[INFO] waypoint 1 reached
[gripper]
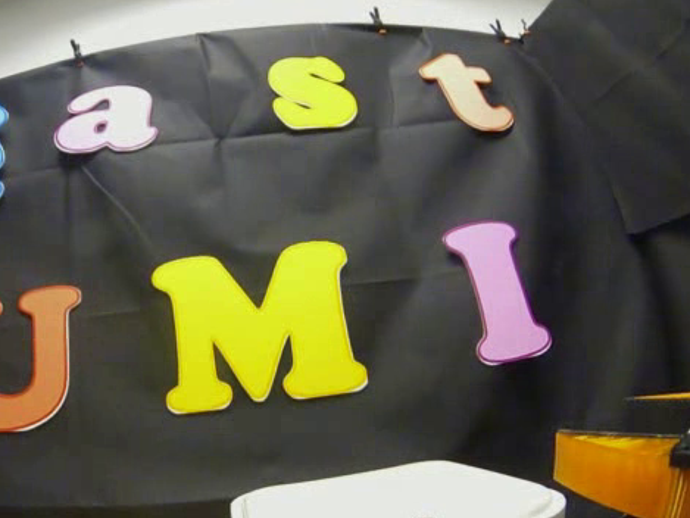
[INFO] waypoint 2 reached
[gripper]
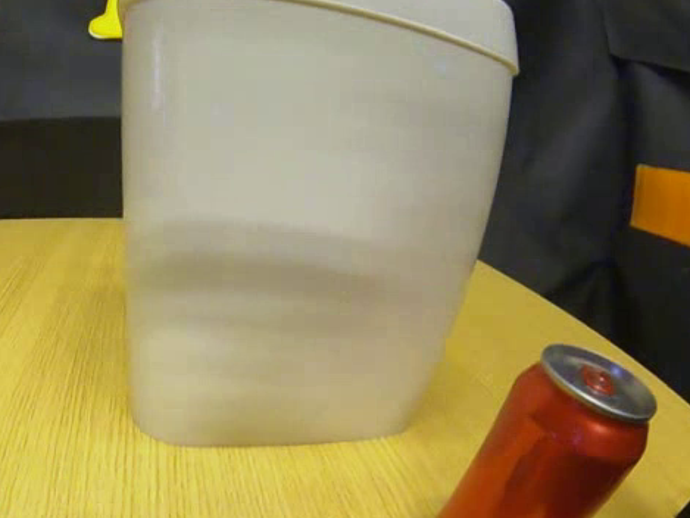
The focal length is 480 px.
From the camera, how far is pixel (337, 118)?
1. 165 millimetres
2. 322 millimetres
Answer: 1
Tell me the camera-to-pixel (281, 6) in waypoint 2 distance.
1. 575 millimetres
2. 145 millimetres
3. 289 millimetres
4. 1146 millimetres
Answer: 2
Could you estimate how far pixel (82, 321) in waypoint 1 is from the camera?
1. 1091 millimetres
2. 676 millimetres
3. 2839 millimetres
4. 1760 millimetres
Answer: 2
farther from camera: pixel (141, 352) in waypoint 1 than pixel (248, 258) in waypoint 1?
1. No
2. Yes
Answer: 1
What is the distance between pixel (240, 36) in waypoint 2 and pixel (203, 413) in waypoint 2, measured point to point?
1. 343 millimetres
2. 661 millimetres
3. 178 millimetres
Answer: 3
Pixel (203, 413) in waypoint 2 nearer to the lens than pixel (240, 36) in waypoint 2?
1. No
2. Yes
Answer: 1
